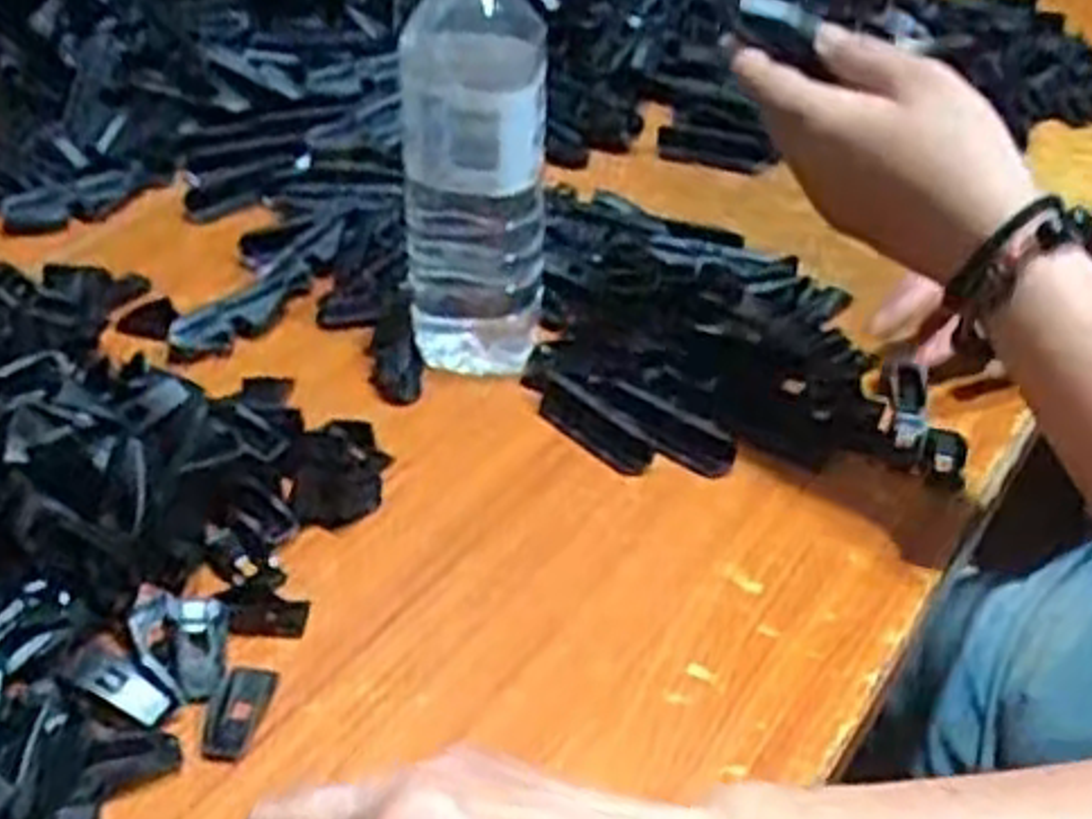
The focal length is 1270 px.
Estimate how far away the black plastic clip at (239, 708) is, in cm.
46.9
